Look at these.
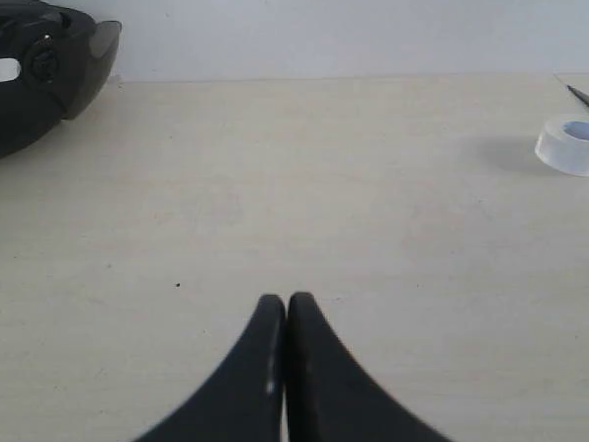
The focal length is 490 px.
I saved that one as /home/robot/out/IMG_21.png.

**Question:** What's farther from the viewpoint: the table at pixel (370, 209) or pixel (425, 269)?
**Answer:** The table at pixel (370, 209).

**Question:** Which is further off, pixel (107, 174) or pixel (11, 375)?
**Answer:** Pixel (107, 174).

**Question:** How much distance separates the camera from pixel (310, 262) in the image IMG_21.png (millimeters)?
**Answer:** Approx. 381mm.

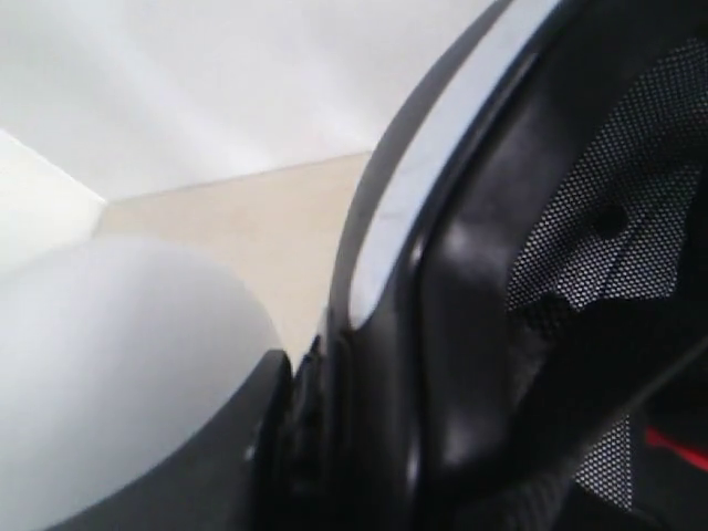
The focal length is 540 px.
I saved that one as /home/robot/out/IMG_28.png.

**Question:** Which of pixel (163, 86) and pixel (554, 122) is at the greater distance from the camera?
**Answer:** Pixel (163, 86).

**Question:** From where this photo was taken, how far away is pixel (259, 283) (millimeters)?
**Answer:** Approx. 693mm.

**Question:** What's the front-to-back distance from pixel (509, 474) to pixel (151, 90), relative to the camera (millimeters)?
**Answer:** Approx. 668mm.

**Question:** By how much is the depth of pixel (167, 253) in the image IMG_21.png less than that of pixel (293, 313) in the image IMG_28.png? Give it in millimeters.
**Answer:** 242mm.

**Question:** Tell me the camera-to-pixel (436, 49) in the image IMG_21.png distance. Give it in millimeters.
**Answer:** Approx. 630mm.

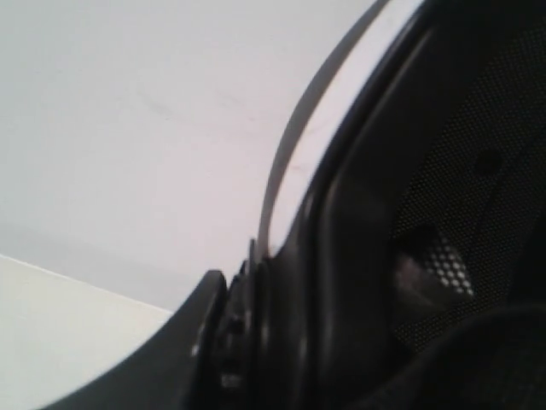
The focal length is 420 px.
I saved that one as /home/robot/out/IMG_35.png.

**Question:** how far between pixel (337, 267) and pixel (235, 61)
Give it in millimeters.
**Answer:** Approx. 401mm.

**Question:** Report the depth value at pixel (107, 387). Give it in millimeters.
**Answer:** Approx. 64mm.

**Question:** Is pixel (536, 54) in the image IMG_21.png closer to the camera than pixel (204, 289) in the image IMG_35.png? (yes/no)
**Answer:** No.

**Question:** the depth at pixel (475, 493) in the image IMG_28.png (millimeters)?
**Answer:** Approx. 68mm.

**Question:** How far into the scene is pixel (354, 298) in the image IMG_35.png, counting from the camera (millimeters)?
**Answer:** Approx. 88mm.

